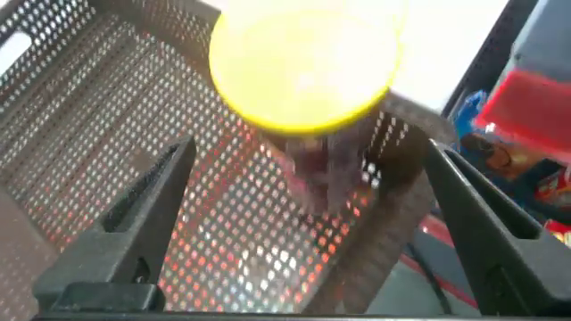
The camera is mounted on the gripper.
What depth does the camera see the point at <188, 101> at? 36.1cm
How long would a straight line from the point at <95, 68> to the point at <188, 101> be? 16.2cm
Please tell me the depth of the point at <28, 111> as seen from the camera. 40.9cm
